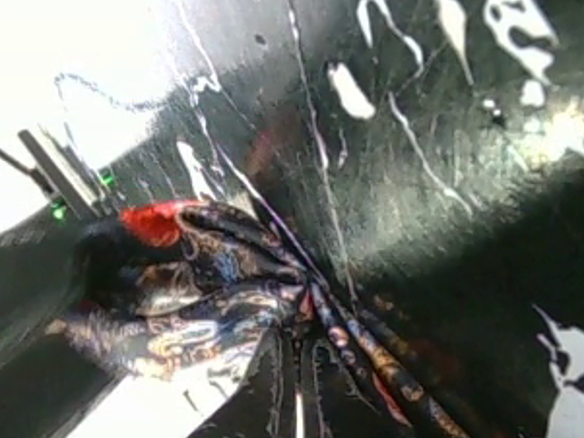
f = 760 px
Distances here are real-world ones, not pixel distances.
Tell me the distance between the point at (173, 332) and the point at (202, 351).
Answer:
About 0.007 meters, straight-line.
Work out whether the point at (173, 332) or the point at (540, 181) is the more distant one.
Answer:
The point at (173, 332) is further away.
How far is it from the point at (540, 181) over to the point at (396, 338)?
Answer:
Somewhere around 0.061 meters.
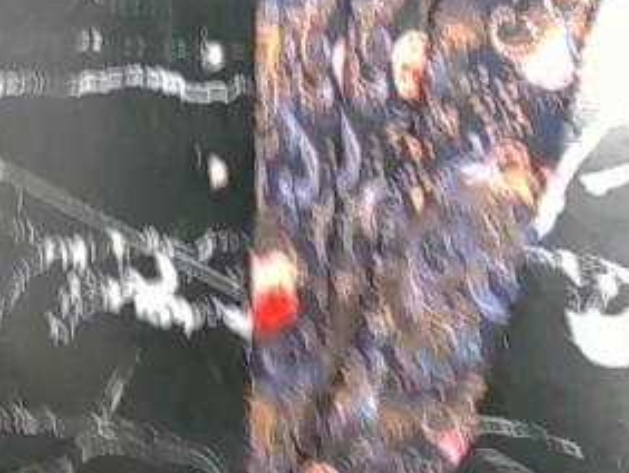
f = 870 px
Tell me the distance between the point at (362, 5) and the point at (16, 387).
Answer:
About 0.133 meters, straight-line.
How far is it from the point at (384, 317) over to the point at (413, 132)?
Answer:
Somewhere around 0.043 meters.
